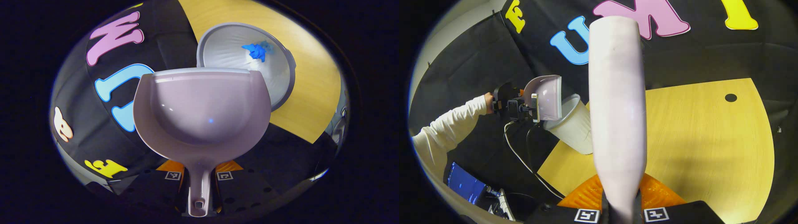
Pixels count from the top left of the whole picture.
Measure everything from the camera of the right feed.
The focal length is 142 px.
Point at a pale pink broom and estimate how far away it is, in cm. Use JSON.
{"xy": [616, 105], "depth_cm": 8.5}
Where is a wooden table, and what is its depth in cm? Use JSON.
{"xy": [710, 140], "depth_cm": 43.4}
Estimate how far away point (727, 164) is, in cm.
33.3
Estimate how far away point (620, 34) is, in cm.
8.4
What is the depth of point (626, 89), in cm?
8.5
